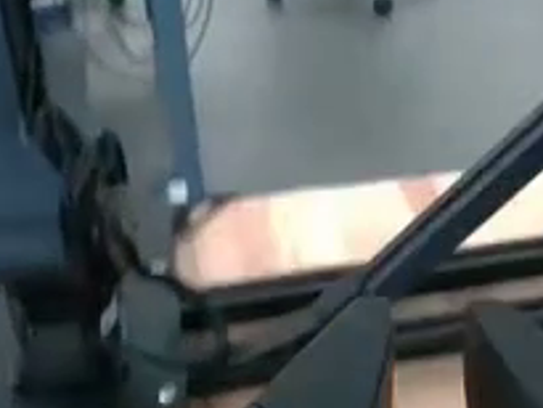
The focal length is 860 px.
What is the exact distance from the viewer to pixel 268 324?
1.758ft

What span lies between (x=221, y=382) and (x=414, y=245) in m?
0.14

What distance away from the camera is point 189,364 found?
49.8cm

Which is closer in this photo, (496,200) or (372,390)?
(372,390)

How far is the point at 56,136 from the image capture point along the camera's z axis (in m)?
0.41

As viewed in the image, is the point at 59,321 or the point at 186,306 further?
the point at 186,306

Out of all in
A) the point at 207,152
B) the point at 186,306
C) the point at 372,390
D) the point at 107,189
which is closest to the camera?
the point at 372,390

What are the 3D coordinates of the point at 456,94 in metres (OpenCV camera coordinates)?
(0.571, -0.337, 2.585)

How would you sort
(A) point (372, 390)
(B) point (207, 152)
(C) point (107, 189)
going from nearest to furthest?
(A) point (372, 390)
(C) point (107, 189)
(B) point (207, 152)

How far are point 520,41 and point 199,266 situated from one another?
2.48m

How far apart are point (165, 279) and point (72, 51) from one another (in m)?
2.18

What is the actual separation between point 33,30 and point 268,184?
187.1 centimetres

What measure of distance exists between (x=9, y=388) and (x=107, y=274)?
0.09 m

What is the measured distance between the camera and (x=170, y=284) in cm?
52.2

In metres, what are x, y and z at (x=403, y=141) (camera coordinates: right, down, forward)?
(0.375, -0.175, 2.384)

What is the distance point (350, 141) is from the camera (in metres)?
2.40

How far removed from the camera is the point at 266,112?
2.56 meters

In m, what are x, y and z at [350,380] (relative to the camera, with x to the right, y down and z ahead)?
(0.008, 0.016, 0.079)

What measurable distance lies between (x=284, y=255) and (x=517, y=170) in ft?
0.66

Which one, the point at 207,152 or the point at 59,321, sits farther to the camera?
the point at 207,152

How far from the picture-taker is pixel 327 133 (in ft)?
8.03

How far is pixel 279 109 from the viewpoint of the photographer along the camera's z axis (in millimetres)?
2555

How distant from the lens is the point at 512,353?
0.280 ft
